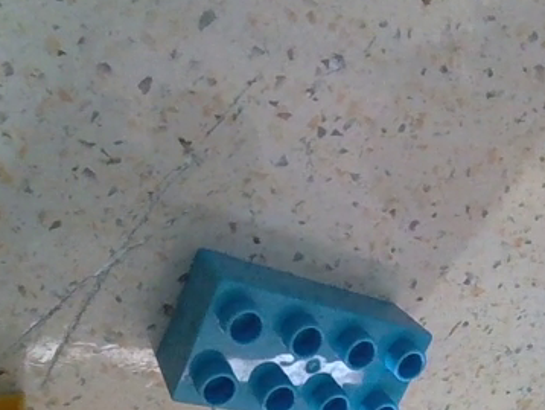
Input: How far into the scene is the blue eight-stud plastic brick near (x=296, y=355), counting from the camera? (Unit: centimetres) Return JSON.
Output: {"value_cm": 13.4}
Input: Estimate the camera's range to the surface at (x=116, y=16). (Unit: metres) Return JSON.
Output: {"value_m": 0.123}
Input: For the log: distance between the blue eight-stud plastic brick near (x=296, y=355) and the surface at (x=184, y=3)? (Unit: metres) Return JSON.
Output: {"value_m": 0.080}
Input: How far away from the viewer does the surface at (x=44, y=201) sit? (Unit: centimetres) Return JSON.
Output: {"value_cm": 12.8}
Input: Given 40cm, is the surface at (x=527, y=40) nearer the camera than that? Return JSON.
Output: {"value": true}
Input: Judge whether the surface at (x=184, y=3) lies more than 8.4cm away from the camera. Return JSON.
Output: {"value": true}
